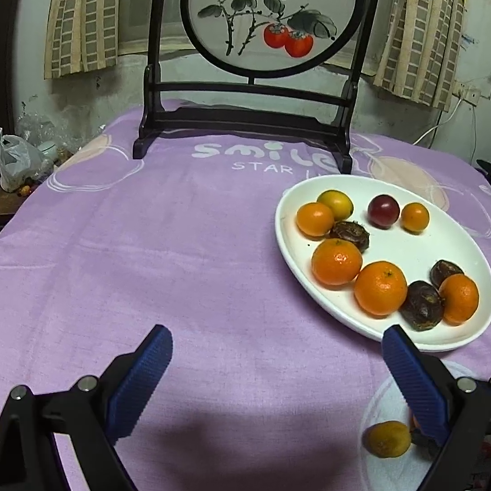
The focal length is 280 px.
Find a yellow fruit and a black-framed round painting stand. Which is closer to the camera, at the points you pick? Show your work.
Yellow fruit: at (337, 200), depth: about 28.6 cm
Black-framed round painting stand: at (277, 35), depth: about 32.9 cm
Comparison: 28.6 < 32.9
Closer: yellow fruit
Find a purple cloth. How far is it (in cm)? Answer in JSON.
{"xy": [242, 450], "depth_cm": 13.5}
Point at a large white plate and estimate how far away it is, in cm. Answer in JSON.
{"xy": [415, 253], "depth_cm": 29.5}
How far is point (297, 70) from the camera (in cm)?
35.8
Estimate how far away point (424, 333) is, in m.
0.208
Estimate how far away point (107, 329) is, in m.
0.174
